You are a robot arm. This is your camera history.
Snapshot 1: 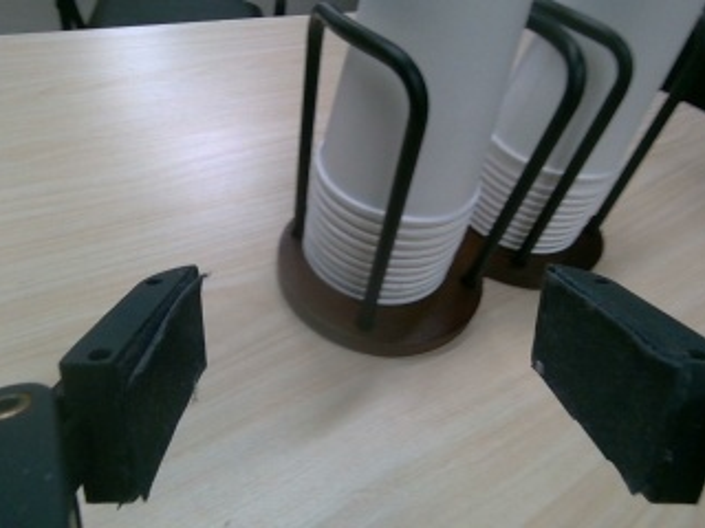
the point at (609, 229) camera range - 12.8 inches
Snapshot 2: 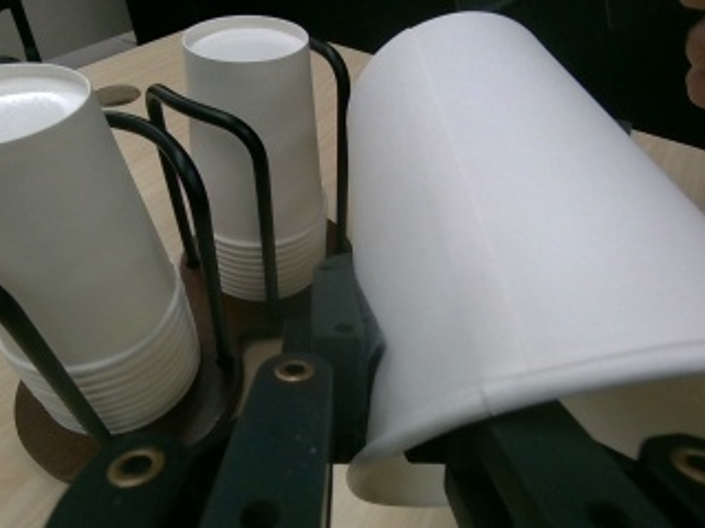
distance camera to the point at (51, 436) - 7.9 inches
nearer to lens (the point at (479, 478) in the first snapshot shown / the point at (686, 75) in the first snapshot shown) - the point at (479, 478) in the first snapshot shown
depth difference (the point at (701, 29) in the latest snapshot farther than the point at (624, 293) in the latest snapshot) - 4.5 inches
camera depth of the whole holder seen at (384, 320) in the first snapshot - 8.7 inches
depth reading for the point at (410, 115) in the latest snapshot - 4.0 inches
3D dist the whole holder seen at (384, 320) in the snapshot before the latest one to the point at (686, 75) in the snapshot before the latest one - 7.4 inches
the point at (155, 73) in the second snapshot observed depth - 19.4 inches
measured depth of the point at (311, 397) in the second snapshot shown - 2.5 inches
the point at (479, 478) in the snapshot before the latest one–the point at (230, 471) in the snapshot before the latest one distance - 3.8 inches
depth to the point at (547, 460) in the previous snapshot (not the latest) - 7.8 inches
